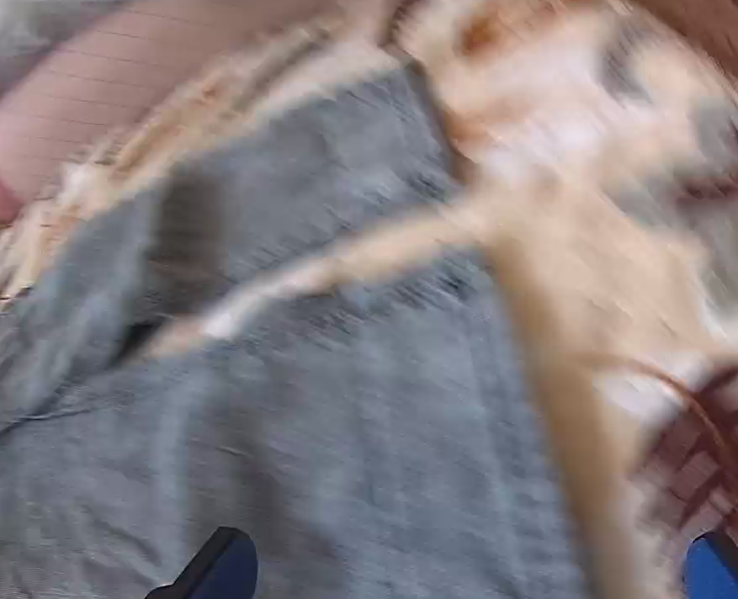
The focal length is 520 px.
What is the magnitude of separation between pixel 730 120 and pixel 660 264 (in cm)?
10.5

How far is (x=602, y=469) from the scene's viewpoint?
0.13 metres

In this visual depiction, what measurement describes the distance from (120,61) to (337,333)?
2.078 feet

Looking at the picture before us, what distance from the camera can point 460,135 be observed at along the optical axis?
0.893 ft

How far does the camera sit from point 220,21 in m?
0.59

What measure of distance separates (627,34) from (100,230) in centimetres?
42.0

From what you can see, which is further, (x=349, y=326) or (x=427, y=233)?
(x=427, y=233)

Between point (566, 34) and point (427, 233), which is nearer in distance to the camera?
point (427, 233)

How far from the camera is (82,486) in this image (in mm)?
218

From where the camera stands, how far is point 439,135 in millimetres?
280

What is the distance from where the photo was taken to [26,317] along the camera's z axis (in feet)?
1.19

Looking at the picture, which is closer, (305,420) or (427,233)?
(305,420)

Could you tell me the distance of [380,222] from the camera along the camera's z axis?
249 millimetres

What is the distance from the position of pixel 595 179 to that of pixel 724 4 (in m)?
0.22

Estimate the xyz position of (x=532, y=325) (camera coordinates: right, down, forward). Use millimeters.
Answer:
(56, 8, 172)

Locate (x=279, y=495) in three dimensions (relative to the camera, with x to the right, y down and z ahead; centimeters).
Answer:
(-3.2, 6.4, 16.3)

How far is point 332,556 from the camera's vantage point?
141 mm
